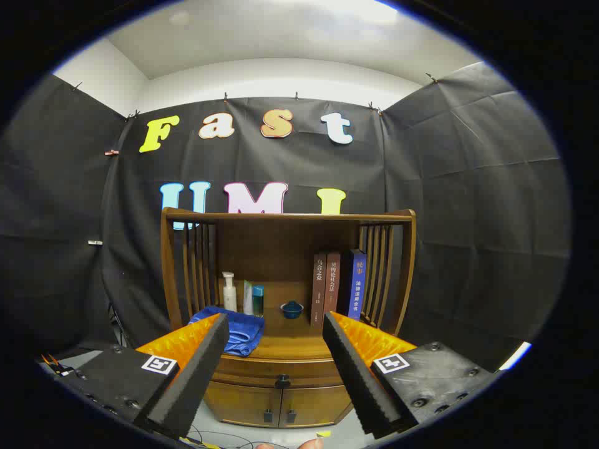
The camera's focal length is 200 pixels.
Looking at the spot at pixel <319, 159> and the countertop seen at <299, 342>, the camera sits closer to the countertop seen at <299, 342>.
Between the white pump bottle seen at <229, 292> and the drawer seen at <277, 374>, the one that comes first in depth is the drawer.
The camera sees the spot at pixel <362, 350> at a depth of eighty-four millimetres.
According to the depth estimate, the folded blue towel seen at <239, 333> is three hundred ninety-seven millimetres from the camera.
